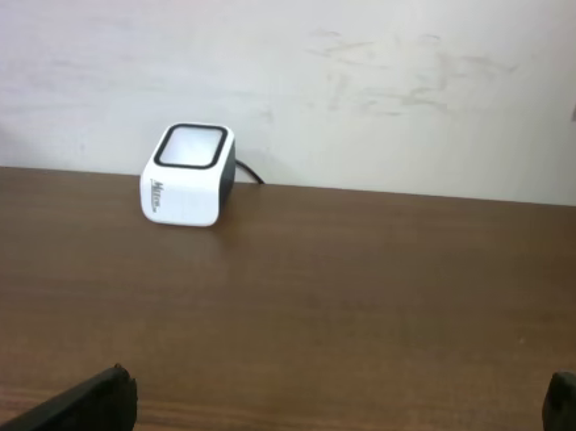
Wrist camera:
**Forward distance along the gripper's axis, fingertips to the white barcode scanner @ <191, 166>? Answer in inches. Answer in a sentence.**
Only counting the approach direction, the white barcode scanner @ <191, 166> is forward of the fingertip plane by 16.0 inches.

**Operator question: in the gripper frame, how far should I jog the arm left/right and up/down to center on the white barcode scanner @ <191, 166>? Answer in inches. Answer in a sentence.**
To line the gripper up with the white barcode scanner @ <191, 166> in its own frame, it should move 6.8 inches to the left and 2.4 inches down.

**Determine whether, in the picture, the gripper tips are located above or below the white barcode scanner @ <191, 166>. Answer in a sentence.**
In the picture, the gripper tips are below the white barcode scanner @ <191, 166>.

